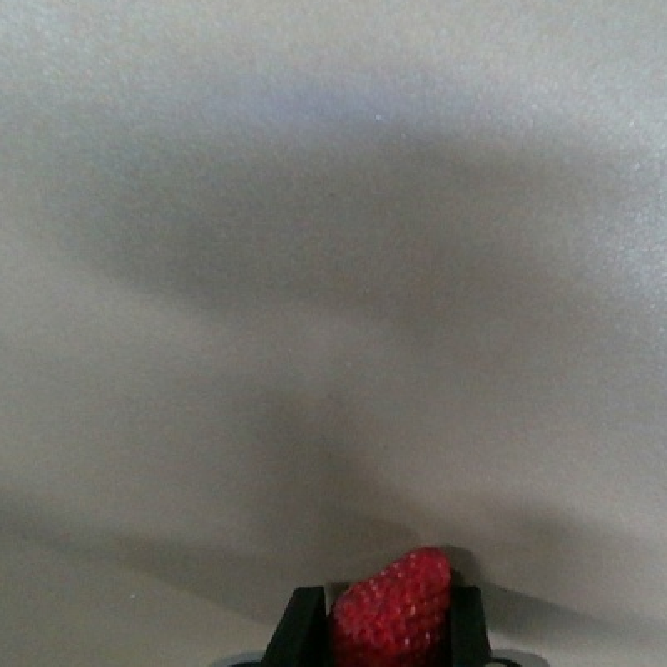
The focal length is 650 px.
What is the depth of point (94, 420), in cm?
15.3
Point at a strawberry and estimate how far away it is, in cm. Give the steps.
Position in the image: (390, 664)
Edges: (330, 634), (447, 634)
Span in the image = 447 - 330 = 117 px
True span ~ 2.5 cm
Depth = focal length * true span / span in the image = 650 * 2.5 / 117 = 13.9 cm
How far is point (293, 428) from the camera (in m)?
0.148
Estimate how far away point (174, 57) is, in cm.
13.0
